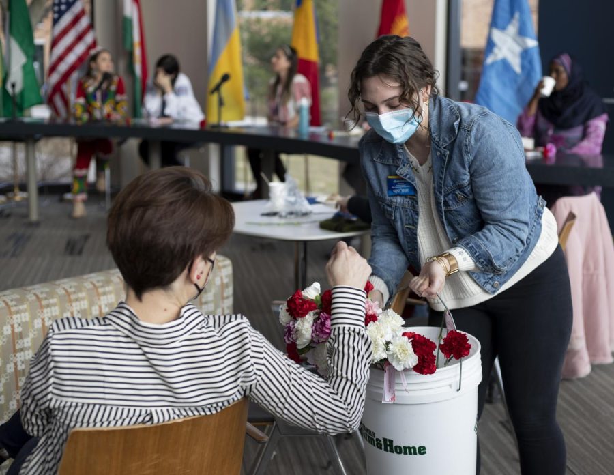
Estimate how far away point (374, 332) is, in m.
1.600
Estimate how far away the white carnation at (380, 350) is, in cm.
159.9
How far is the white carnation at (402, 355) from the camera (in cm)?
160.4
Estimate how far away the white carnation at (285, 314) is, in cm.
174.4
